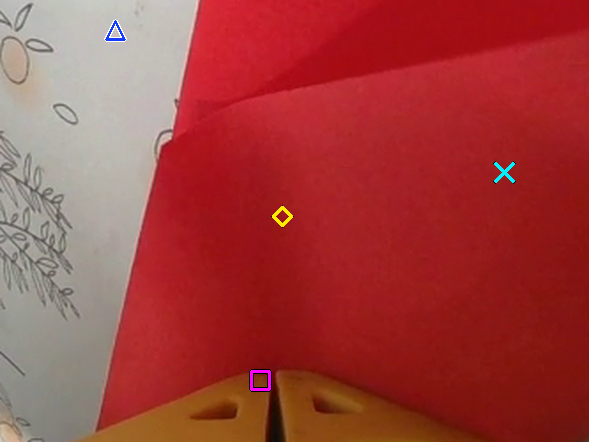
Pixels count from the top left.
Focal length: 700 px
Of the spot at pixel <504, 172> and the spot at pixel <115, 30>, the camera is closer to the spot at pixel <504, 172>.
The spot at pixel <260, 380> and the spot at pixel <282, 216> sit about 0.8 inches from each other.
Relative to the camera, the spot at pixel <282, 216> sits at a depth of 3.3 inches.
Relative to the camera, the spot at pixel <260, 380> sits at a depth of 3.5 inches.
